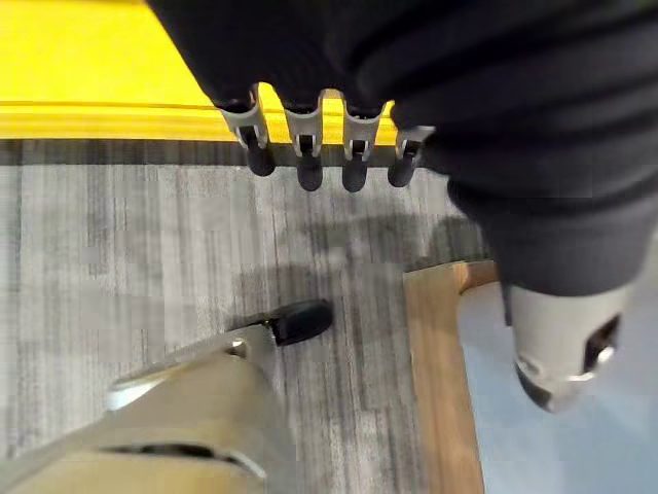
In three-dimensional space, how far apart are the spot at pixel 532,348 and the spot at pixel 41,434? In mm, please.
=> About 764 millimetres, straight-line.
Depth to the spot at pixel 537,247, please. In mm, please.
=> I'd say 64 millimetres.
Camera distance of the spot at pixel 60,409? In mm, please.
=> Approximately 548 millimetres.
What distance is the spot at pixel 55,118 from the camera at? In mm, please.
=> The depth is 397 millimetres.
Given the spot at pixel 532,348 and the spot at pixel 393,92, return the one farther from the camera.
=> The spot at pixel 532,348 is further away.
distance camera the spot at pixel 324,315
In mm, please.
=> The camera is 593 millimetres from the spot at pixel 324,315.
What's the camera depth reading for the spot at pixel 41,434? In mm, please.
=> 539 millimetres or so.
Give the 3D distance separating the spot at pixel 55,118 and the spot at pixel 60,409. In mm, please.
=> Close to 472 millimetres.
